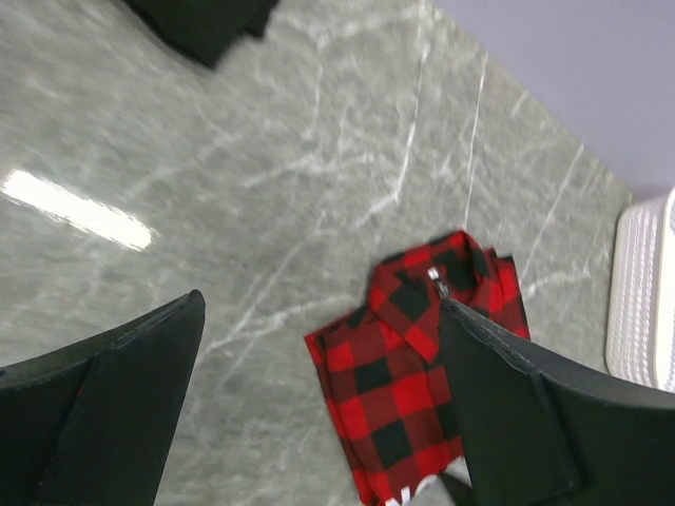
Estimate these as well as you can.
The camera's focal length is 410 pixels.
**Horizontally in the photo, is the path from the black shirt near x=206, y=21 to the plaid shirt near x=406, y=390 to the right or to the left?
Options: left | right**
right

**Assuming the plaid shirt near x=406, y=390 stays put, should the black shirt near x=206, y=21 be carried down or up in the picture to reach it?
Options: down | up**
down

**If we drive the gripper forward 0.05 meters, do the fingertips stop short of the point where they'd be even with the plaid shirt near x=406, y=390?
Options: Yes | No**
Yes

